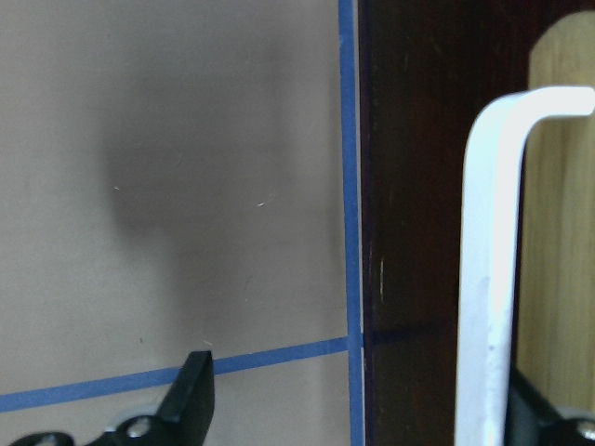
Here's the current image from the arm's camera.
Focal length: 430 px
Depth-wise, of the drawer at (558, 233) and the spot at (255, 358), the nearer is the drawer at (558, 233).
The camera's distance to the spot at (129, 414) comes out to twenty-four centimetres.
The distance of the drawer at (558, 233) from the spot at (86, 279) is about twenty-two centimetres.
